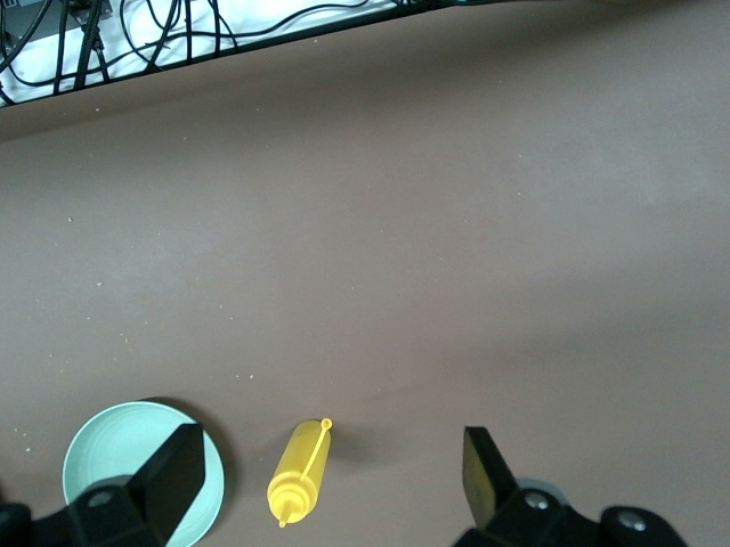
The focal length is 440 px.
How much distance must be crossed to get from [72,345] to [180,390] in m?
0.149

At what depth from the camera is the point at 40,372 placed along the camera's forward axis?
0.556 meters

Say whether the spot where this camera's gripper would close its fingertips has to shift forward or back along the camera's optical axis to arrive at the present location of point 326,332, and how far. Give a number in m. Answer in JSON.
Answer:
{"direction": "forward", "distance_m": 0.384}

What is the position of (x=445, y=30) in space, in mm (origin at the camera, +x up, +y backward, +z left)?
(297, -530, -94)

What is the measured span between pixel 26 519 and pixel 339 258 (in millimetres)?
448

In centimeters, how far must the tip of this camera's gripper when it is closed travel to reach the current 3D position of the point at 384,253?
39.0

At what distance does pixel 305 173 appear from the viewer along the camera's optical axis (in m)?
0.540

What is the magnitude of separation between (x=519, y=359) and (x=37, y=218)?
2.057 feet

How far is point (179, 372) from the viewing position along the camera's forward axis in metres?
0.553

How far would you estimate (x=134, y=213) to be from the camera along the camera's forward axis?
1.788ft

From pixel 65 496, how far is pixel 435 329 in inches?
19.62

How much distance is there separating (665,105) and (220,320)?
0.604m

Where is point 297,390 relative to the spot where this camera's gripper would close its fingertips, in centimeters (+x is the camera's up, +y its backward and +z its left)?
(-8.4, -38.8, 7.8)

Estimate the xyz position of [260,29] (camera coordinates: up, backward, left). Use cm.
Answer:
(30.2, -53.5, 13.1)

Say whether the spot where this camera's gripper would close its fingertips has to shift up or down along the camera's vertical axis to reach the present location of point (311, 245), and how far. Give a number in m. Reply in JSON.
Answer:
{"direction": "up", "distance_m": 0.097}

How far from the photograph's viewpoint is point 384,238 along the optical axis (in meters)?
0.541

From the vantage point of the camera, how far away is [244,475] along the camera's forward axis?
1.831 ft

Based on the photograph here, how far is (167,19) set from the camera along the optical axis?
0.539m

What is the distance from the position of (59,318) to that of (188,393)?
18.9 centimetres

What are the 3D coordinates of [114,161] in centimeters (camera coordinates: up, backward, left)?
(14.2, -54.3, 31.4)

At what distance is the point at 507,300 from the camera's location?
0.542 meters

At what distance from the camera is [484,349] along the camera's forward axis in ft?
1.789
